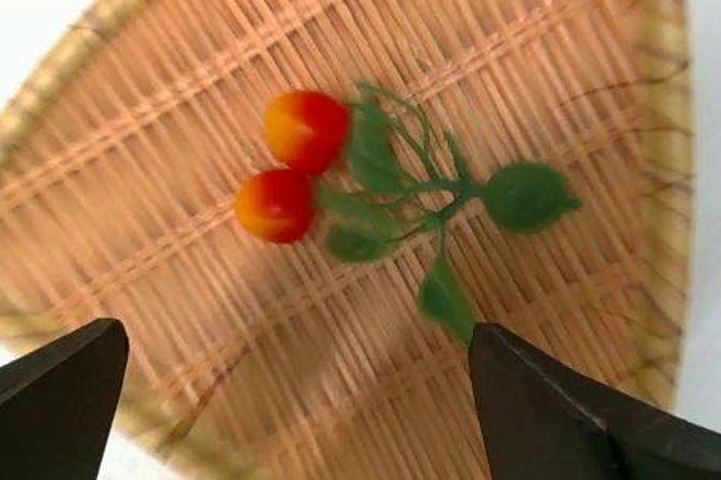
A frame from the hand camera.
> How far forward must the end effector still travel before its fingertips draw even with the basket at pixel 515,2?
8.5 cm
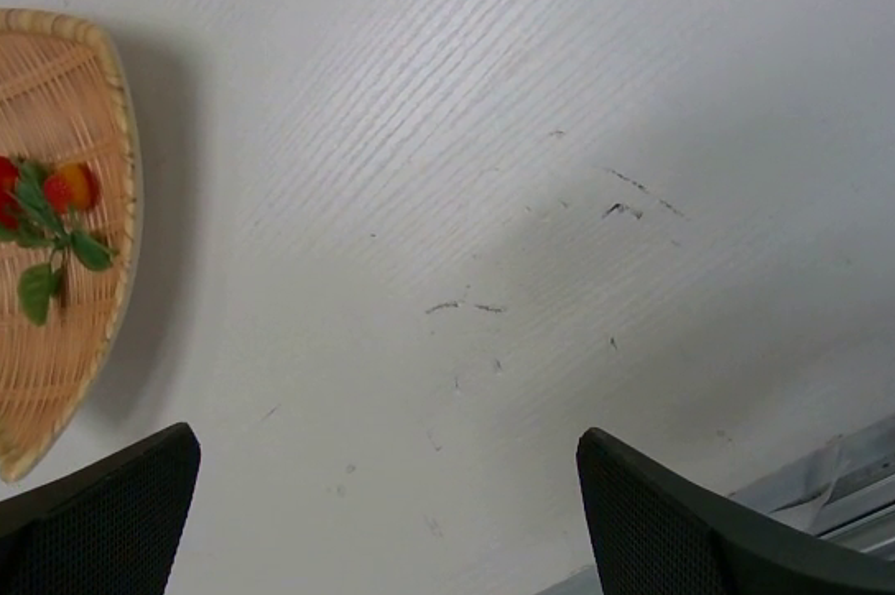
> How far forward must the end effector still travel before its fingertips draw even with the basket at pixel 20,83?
22.1 cm
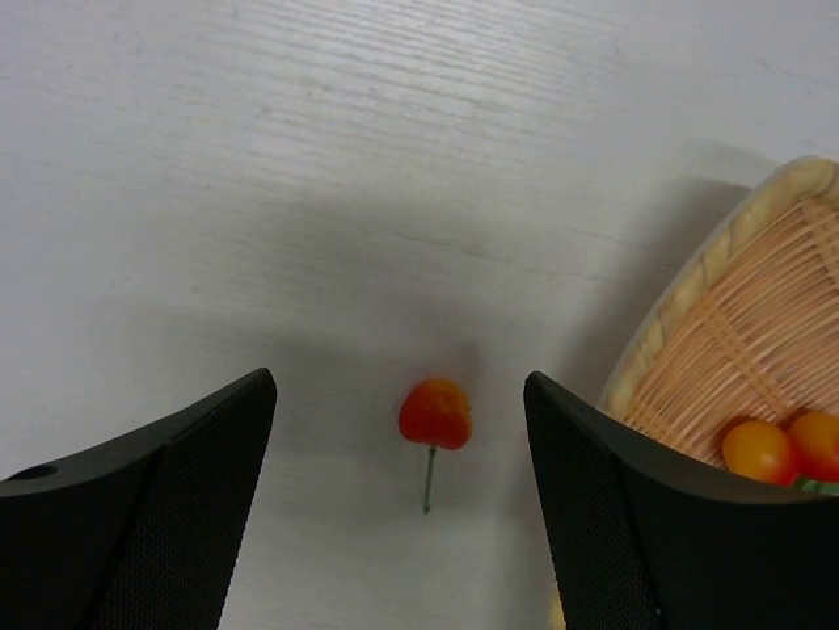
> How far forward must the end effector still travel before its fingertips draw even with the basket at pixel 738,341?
2.3 cm
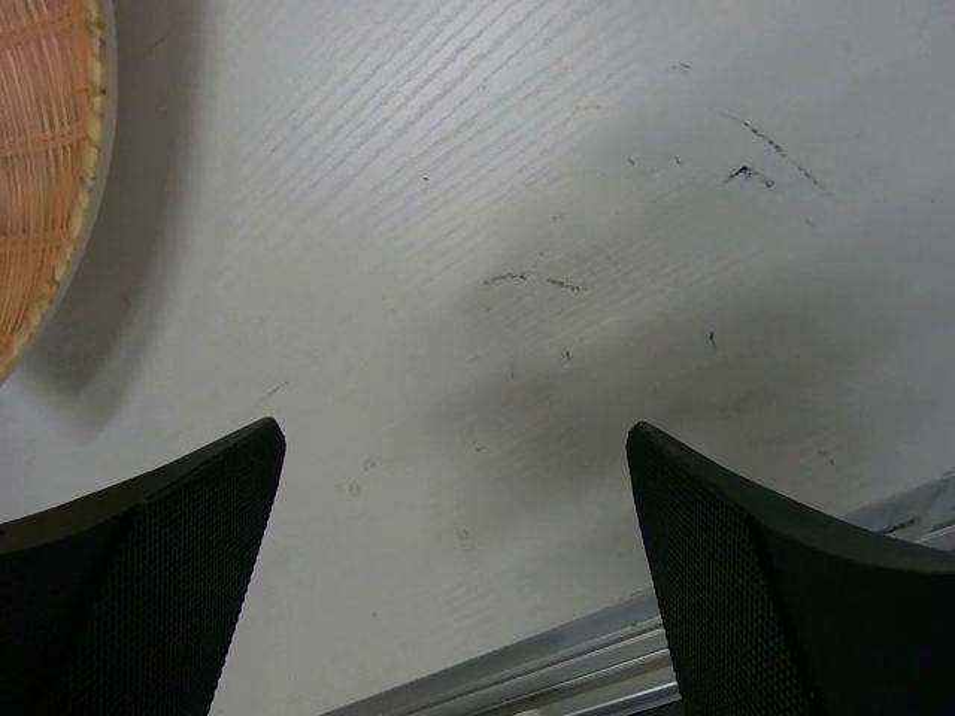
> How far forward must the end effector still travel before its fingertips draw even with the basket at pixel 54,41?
14.0 cm
